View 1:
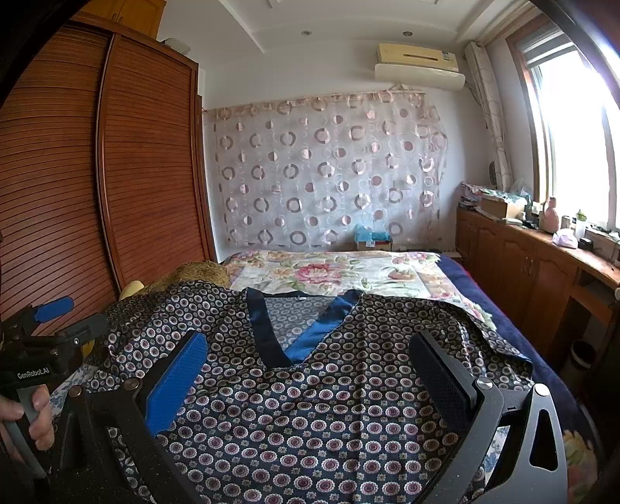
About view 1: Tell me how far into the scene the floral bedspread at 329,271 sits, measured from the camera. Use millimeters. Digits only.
1282
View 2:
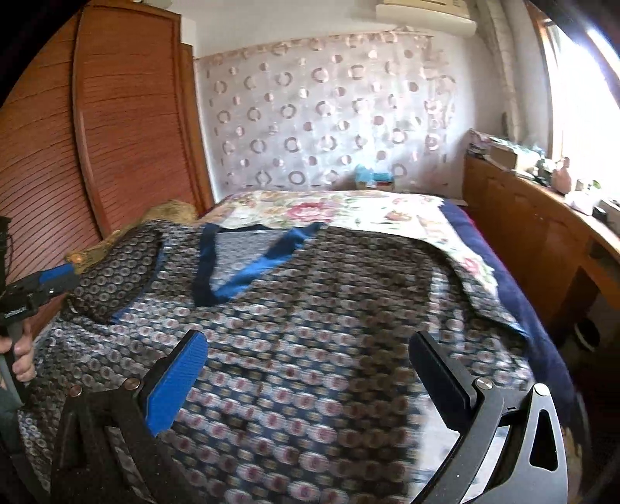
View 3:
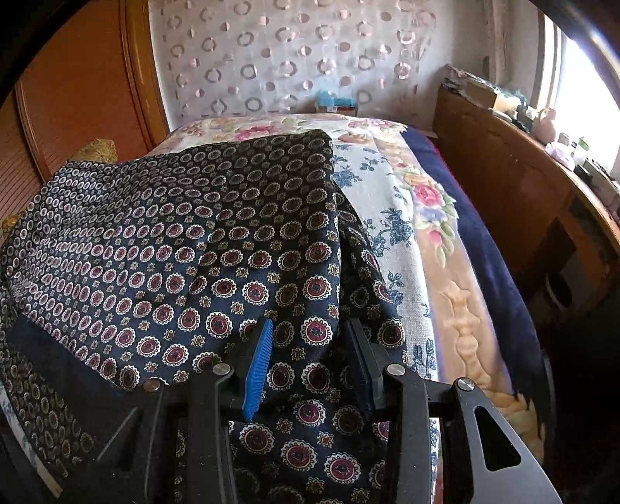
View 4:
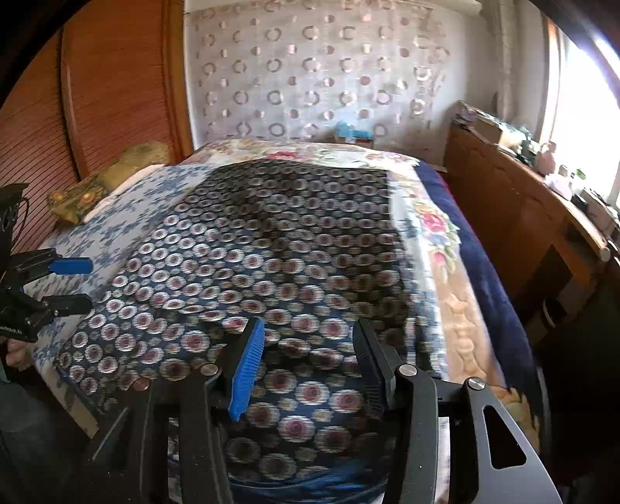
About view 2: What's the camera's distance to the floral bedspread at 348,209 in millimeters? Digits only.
1163
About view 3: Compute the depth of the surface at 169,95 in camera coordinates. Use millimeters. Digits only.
1519
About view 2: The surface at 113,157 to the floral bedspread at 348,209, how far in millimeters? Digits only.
1128
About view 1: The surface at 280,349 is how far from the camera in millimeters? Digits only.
329
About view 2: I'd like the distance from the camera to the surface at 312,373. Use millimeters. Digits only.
176
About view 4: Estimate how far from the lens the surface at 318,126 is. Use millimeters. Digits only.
1832
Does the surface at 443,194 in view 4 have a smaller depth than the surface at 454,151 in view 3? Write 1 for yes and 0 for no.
1
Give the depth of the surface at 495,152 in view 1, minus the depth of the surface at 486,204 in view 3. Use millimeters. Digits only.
350
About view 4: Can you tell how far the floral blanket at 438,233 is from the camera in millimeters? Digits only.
799
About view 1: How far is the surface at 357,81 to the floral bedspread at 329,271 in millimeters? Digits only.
1747
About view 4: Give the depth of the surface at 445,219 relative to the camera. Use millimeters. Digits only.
872
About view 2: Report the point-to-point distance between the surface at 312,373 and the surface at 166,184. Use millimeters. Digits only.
1240
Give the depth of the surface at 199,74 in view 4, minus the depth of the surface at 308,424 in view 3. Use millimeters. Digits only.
1420
